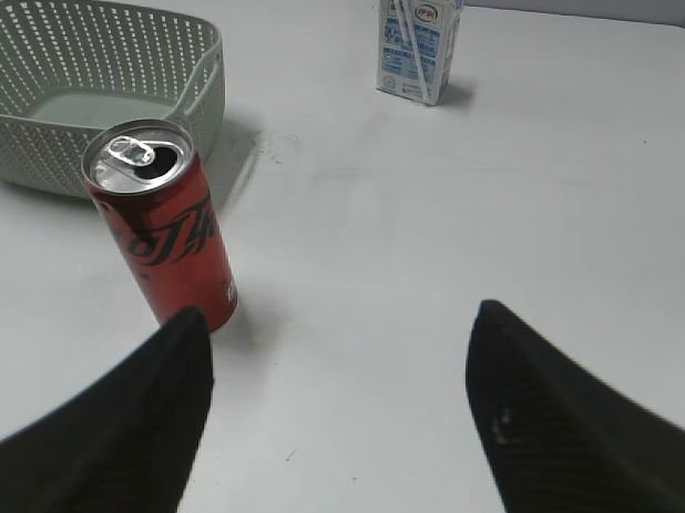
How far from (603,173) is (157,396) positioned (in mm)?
465

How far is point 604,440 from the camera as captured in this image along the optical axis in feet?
0.23

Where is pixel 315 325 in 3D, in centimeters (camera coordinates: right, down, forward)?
(-1.9, 4.8, 38.2)

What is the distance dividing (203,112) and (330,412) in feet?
0.84

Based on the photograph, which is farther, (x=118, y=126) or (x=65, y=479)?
(x=118, y=126)

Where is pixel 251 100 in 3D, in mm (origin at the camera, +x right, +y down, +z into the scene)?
(-89, -152, 527)

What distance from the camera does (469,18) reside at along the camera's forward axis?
611 millimetres

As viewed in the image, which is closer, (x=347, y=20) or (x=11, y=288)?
(x=11, y=288)

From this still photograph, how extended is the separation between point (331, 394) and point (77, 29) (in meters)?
0.41

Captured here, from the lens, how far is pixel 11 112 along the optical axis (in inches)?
19.67

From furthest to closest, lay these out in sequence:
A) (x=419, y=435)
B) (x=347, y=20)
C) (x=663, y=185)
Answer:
(x=347, y=20) → (x=663, y=185) → (x=419, y=435)

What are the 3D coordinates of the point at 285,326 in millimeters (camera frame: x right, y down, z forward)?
(-40, 49, 382)

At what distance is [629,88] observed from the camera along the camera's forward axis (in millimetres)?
536

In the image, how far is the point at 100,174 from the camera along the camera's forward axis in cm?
26.3

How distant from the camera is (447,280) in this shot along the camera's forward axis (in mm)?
403

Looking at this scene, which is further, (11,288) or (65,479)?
(11,288)

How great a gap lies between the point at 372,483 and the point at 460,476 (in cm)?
5.1

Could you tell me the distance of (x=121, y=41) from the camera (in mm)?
504

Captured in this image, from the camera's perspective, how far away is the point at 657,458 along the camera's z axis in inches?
2.63

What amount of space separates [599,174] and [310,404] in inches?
12.37

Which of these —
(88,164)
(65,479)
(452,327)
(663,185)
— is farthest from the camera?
(663,185)

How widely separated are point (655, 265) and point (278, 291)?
0.28 m

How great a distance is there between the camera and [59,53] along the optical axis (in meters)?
0.52
